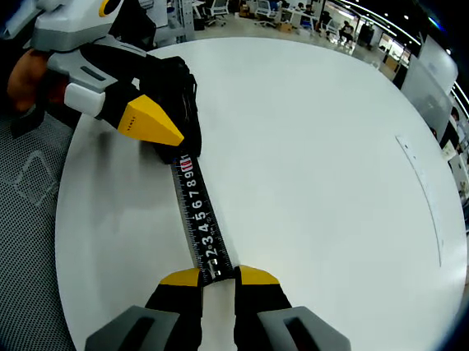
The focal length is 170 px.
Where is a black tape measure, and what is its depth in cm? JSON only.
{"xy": [206, 243], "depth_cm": 11.5}
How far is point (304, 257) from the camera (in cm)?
12.9
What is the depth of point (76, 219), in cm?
14.3
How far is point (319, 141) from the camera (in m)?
0.189
